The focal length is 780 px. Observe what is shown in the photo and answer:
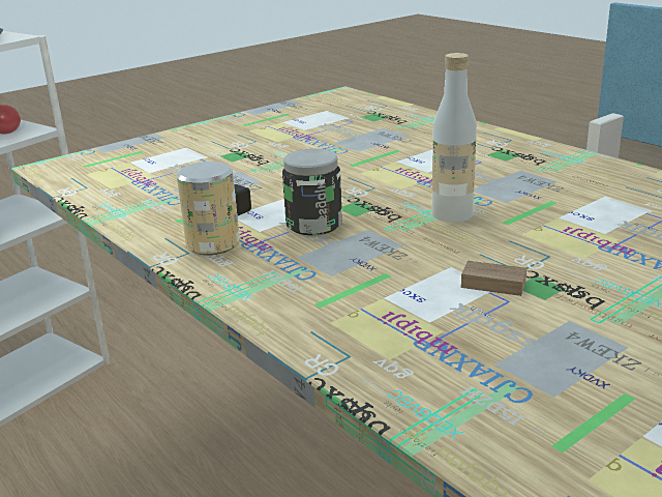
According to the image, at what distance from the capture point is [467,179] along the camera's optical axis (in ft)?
3.58

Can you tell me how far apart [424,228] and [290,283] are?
0.774 feet

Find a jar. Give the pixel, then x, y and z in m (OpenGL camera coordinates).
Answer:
(312,192), at (-0.025, 0.077, -1.060)

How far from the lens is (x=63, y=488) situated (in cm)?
171.5

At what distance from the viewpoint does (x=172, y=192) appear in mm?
1269

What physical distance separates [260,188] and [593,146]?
5.652ft

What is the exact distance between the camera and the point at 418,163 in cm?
134.4

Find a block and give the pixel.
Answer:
[493,278]

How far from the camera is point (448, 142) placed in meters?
1.07

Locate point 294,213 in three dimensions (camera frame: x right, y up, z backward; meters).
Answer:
(-0.051, 0.048, -1.084)

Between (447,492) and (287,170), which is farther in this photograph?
(287,170)

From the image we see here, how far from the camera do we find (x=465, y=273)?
93.4 cm

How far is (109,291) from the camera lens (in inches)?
99.39

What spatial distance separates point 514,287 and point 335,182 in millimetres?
295

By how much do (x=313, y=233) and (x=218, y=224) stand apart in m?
0.14

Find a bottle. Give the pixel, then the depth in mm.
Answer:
[454,146], 1066 mm

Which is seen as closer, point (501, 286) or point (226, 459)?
point (501, 286)

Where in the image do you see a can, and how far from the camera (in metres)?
[208, 207], 1.018 metres

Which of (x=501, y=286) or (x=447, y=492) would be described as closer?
(x=447, y=492)

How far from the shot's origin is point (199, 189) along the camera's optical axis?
1007 mm

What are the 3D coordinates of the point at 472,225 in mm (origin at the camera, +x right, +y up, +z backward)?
(200, 33, -1104)
